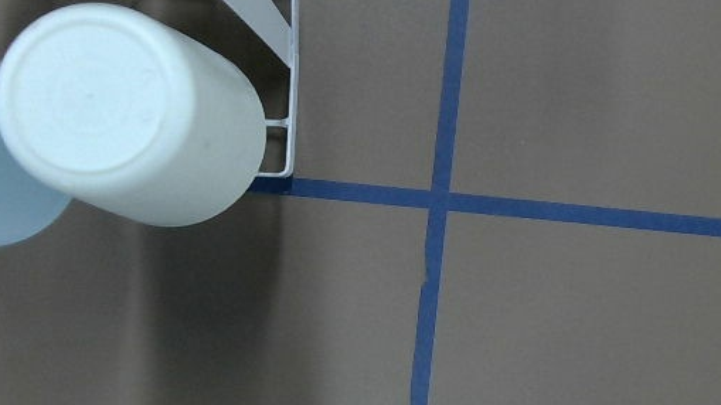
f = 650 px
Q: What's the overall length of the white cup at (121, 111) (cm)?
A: About 9.6 cm.
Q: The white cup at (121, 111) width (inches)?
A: About 2.3 in.
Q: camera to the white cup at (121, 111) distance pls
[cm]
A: About 19.0 cm.
